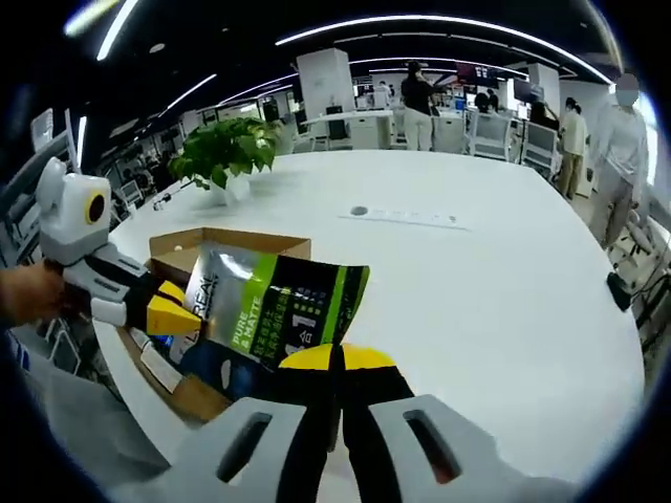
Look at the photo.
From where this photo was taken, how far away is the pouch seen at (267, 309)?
14.4 cm.
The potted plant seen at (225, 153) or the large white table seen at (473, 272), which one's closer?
The large white table.
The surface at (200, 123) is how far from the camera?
467.6 cm.
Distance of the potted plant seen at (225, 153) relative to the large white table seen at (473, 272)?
67.9 cm.
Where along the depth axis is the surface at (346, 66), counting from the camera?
423.6 cm.
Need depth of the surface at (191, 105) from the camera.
423.8 cm.
